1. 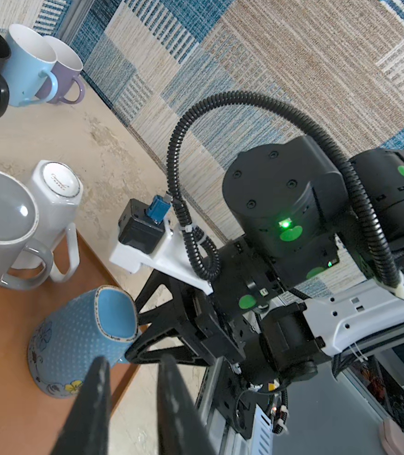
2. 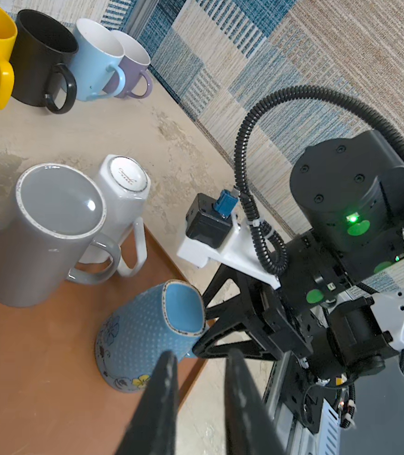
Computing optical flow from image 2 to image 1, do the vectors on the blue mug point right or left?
left

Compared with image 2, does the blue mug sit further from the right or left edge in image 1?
right

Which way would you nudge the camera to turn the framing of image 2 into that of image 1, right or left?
right

